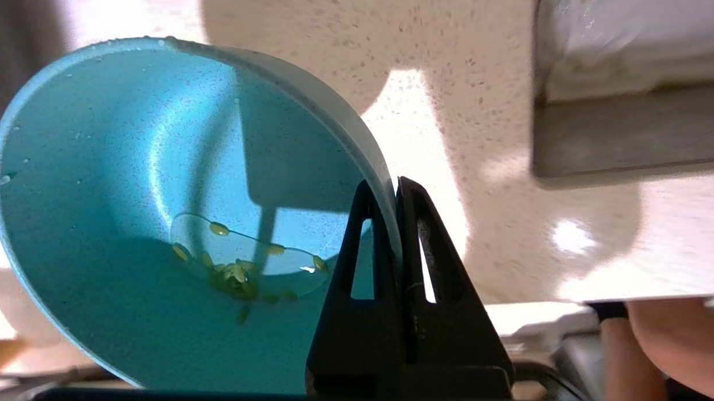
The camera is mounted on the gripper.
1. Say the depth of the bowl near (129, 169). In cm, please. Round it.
14 cm
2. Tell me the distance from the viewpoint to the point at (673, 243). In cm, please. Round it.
27 cm
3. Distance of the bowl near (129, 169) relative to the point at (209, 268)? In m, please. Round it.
0.05 m
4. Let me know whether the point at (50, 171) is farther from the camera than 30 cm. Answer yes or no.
no
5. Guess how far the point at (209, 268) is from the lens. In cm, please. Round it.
17 cm
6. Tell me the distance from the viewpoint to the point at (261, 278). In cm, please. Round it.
17 cm
